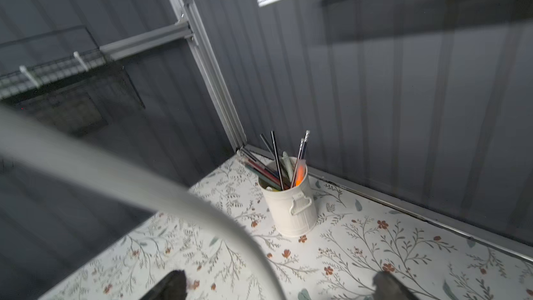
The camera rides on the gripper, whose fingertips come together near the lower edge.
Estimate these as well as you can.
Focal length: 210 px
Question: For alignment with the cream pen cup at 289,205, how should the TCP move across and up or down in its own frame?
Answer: 0.011 m to the right, 0.136 m down

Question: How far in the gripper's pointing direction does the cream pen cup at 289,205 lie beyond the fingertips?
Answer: 0.231 m

